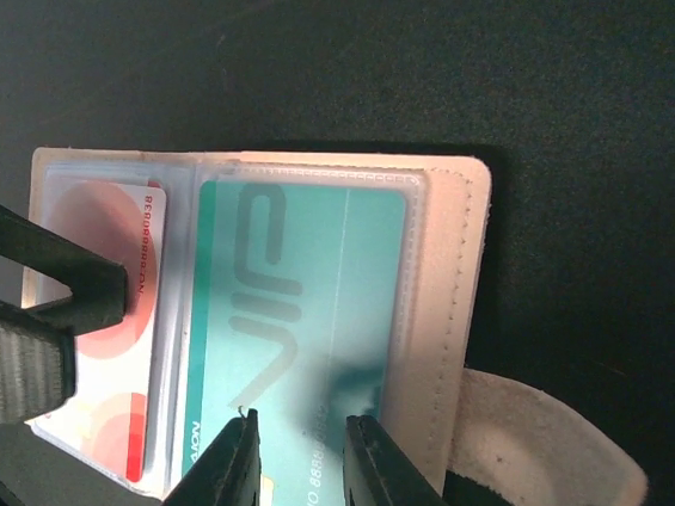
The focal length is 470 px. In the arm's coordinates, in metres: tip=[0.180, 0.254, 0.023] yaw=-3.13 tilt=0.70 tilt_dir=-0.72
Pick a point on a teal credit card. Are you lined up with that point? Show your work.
Teal credit card: pixel (296, 265)
Spot straight below the gripper: (328, 425)
Gap right in the image ~ -0.007 m
Gap up in the image ~ 0.036 m
Image right, in the arm's axes = (cos(yaw), sin(yaw)) = (cos(-3.13), sin(-3.13)) = (-1.000, -0.012)
Image up, in the arm's axes = (-sin(yaw), cos(yaw)) = (0.012, -1.000)
Move = gap right * image right + gap up * image up = -0.007 * (-1.000, -0.012) + 0.036 * (0.012, -1.000) = (0.007, -0.036) m
New position = tip + move = (0.180, 0.254) + (0.007, -0.036) = (0.187, 0.218) m
Length of the move = sqrt(0.007**2 + (-0.036)**2) = 0.037 m
Lined up (within 0.02 m)? 0.037 >= 0.02, so no
